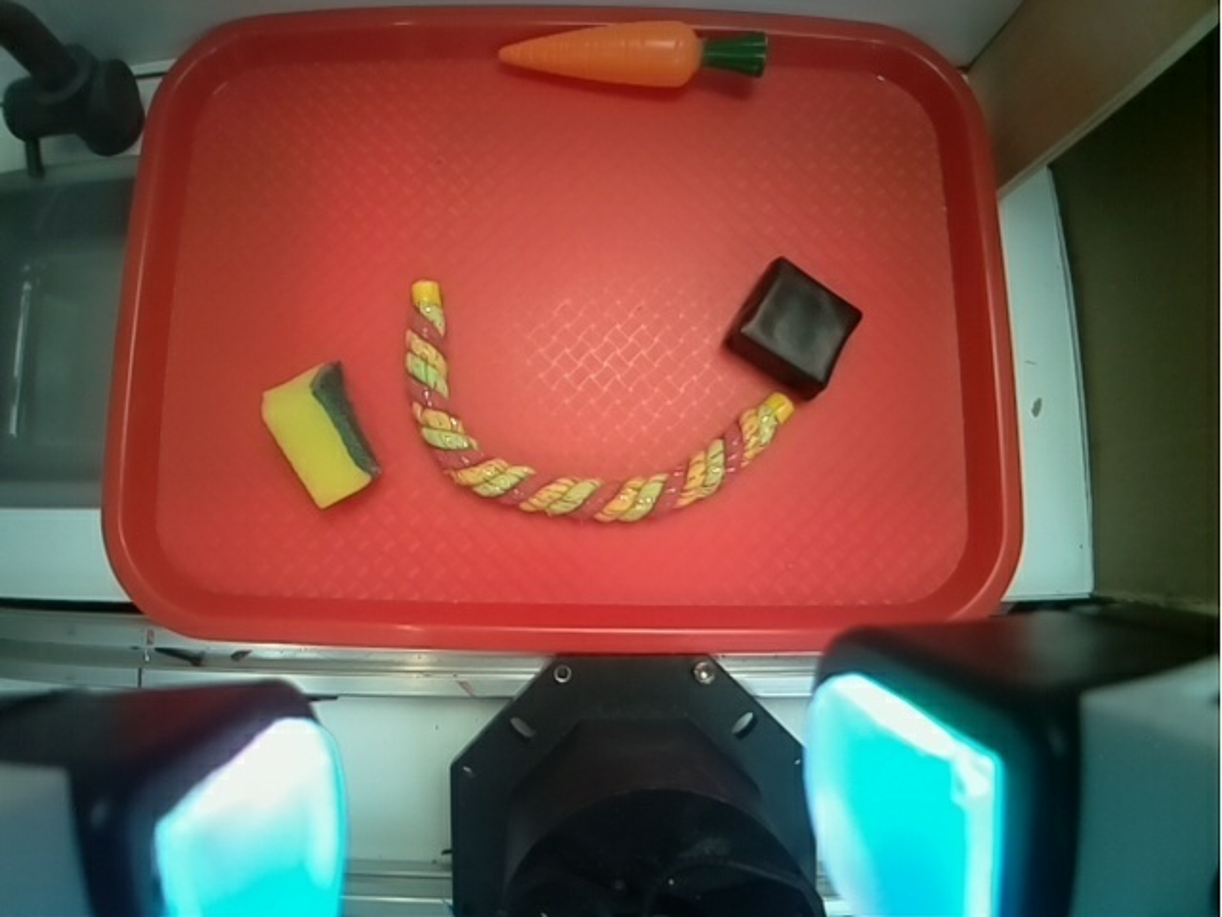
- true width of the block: 47mm
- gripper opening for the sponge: 31mm
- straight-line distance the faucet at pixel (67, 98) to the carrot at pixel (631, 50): 277mm
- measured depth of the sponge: 253mm
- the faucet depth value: 276mm
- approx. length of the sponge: 53mm
